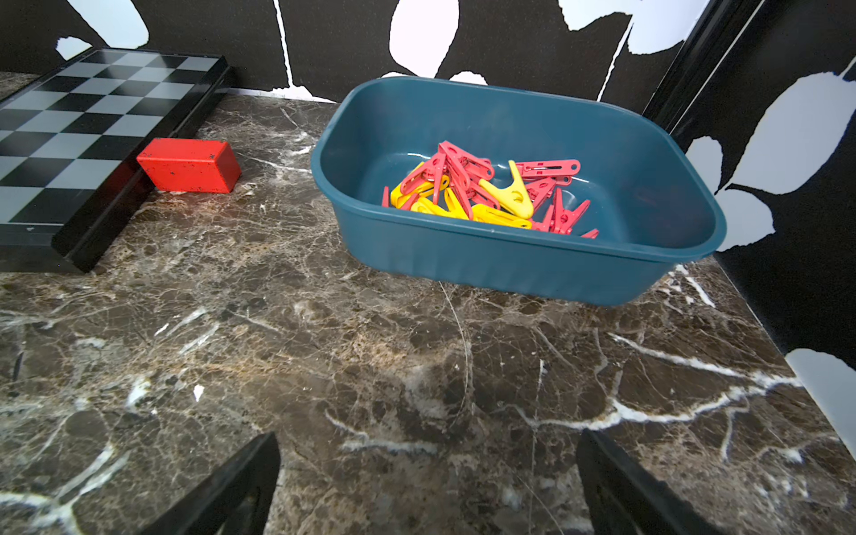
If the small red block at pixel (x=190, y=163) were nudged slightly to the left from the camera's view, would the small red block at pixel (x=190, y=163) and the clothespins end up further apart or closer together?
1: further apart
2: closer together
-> 1
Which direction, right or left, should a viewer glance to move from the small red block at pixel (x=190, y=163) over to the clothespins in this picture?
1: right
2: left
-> 1
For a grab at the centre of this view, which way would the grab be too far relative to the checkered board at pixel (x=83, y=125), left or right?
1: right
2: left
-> 1
